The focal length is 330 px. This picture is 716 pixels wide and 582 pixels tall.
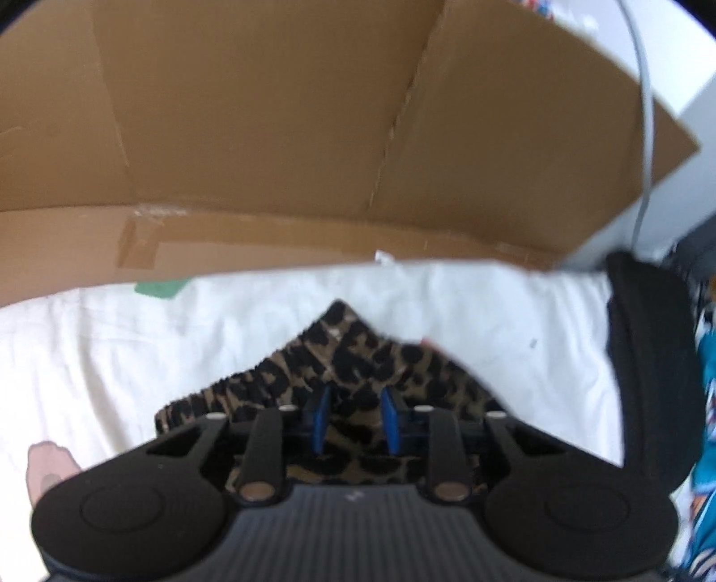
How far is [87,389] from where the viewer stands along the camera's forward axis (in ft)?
0.493

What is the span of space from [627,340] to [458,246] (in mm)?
212

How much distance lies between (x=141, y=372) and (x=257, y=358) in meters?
0.073

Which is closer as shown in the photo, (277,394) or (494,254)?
(277,394)

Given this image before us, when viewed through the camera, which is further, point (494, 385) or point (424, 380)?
point (494, 385)

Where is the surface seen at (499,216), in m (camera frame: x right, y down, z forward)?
(0.147, -0.101, 0.304)

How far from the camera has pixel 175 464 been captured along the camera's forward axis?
6.2 cm

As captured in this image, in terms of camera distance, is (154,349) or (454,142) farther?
(454,142)

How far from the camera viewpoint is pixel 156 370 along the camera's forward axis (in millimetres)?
167

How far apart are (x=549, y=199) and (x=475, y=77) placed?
15.0 centimetres

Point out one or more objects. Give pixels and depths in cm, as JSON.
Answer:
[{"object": "leopard-print garment", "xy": [358, 354], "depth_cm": 17.0}]

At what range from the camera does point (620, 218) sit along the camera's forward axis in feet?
0.873

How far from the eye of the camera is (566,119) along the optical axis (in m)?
0.186

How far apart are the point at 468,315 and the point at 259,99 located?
235mm

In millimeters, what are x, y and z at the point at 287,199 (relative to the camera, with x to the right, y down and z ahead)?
(-57, -98, 267)

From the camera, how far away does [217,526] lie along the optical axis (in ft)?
0.149

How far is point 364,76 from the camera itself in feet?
0.641

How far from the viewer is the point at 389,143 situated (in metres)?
0.249
